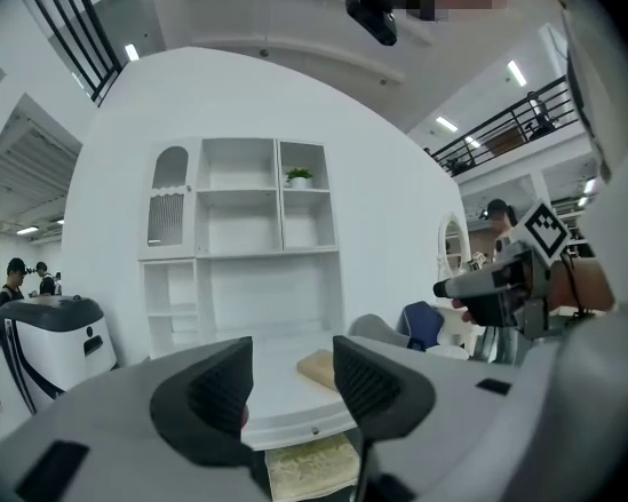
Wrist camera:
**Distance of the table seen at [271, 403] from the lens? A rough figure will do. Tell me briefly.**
Somewhere near 0.44 metres.

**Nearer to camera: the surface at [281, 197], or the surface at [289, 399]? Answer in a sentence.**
Pretty sure it's the surface at [289, 399].

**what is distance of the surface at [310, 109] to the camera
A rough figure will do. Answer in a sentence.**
It's roughly 1.25 metres from the lens.

